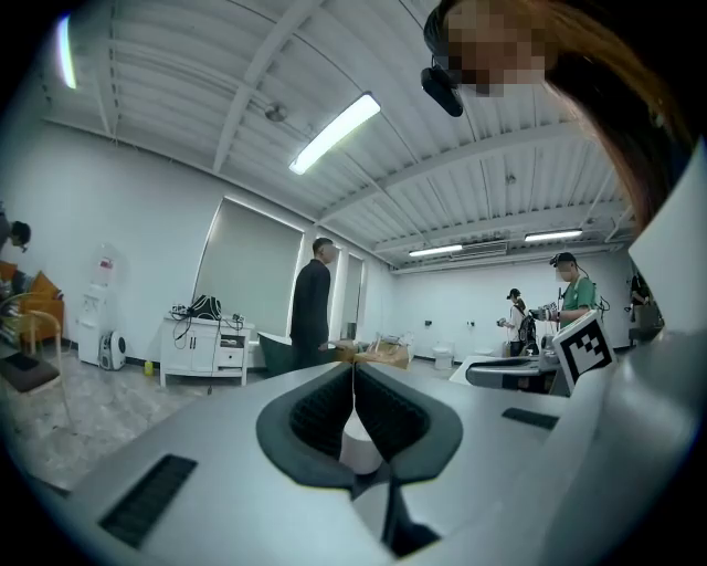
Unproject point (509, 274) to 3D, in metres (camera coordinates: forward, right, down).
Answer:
(3.632, 4.327, -0.199)

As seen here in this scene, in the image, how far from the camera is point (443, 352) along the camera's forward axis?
3903 millimetres

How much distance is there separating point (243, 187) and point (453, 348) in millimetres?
6118

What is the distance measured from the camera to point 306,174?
93.69 inches

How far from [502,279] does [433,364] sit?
3.110 meters

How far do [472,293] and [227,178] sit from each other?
625.0 cm

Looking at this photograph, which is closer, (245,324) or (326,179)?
(245,324)

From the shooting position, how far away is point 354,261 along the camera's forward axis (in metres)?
4.822

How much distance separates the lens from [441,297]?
15.762ft

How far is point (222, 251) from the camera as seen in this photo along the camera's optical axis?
239.6cm

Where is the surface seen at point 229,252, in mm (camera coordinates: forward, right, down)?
(2477, -2152, -507)

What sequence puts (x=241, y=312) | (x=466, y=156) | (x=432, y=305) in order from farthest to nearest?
(x=432, y=305) > (x=241, y=312) > (x=466, y=156)

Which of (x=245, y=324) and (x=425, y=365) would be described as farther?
(x=425, y=365)

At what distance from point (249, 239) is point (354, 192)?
209.6cm

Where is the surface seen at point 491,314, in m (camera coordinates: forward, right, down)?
(3.819, 3.802, 0.906)

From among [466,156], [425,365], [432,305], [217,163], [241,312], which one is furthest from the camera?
[432,305]

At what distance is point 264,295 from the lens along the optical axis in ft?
9.686

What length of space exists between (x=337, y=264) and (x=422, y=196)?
2.581 metres

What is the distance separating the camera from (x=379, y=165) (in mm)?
2121

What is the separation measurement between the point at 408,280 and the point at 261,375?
196.49 inches

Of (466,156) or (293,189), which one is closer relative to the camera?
(466,156)

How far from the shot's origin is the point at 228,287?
2.469m

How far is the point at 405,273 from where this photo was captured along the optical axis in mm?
5689
